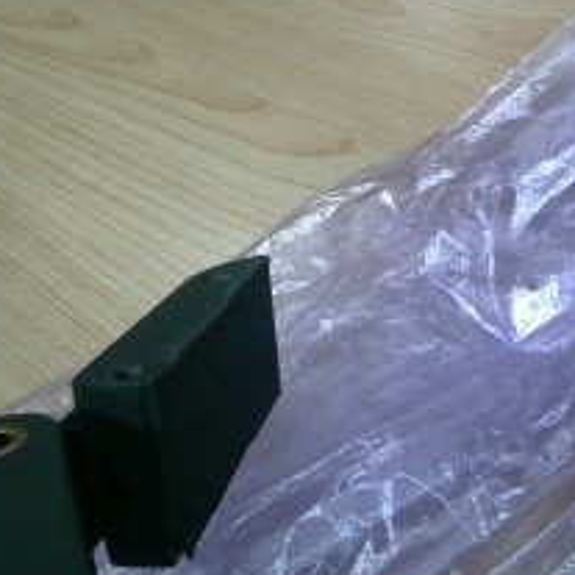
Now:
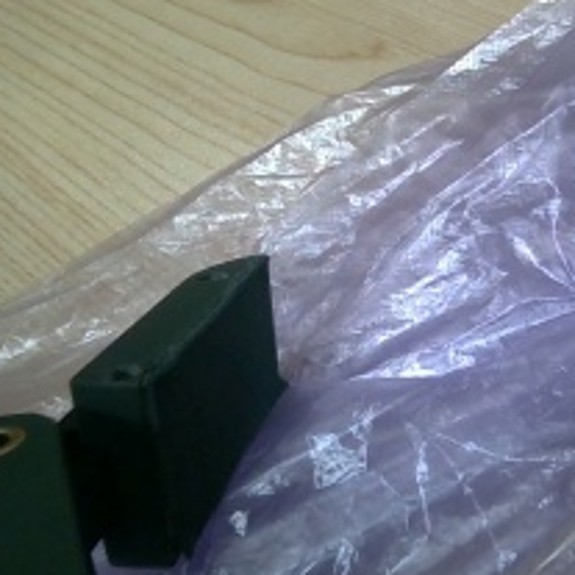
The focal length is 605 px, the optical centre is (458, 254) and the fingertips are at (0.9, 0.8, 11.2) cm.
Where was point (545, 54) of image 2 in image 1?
[487, 143]
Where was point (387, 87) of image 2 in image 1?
[353, 186]
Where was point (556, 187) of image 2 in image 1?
[494, 255]
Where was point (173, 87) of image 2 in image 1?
[179, 186]
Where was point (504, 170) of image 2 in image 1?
[449, 242]
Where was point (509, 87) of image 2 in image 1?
[457, 175]
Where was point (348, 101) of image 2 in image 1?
[322, 200]
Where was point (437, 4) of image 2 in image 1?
[394, 104]
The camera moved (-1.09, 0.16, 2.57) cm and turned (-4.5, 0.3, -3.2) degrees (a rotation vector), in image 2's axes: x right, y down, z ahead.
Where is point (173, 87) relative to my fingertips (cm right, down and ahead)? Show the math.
In image 1: (179, 186)
Lens distortion: small
Without the rotation = (179, 186) rotated by (4.5, -0.3, 3.2) degrees = (177, 121)
Disparity in y = 121 - 87 = 34 px
Pixels from centre = 121 - 254 = -133 px
Depth = (focal length * move down - pixels from centre * move ahead) / disparity = (605 * 0.16 - (-133) * 2.57) / 34 = (96.8 - (-341.81)) / 34 = 438.61 / 34 = 12.9 cm
Right of the camera = (x - centre x) * depth / focal length = (173 - 458) * 12.9 / 605 = -6.1 cm
Down from the camera = (y - centre y) * depth / focal length = (87 - 254) * 12.9 / 605 = -3.6 cm
Offset = (right, down, depth) - fingertips = (-6.1, -3.6, 12.9) - (0.9, 0.8, 11.2) = (-7.0, -4.4, 1.7) cm
Between the fingers? no
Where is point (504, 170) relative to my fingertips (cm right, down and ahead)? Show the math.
In image 1: (449, 242)
Lens distortion: small
Without the rotation = (449, 242) rotated by (4.5, -0.3, 3.2) degrees = (448, 194)
Disparity in x = 448 - 504 = -56 px
Pixels from centre = 448 - 458 = -10 px
Depth = (focal length * move right - pixels from centre * move ahead) / disparity = (605 * (-1.09) - (-10) * 2.57) / (-56) = (-659.45 - (-25.7)) / (-56) = -633.75 / (-56) = 11.3 cm
Right of the camera = (x - centre x) * depth / focal length = (504 - 458) * 11.3 / 605 = 0.9 cm
Down from the camera = (y - centre y) * depth / focal length = (170 - 254) * 11.3 / 605 = -1.6 cm
Offset = (right, down, depth) - fingertips = (0.9, -1.6, 11.3) - (0.9, 0.8, 11.2) = (0.0, -2.4, 0.1) cm
Between the fingers? no
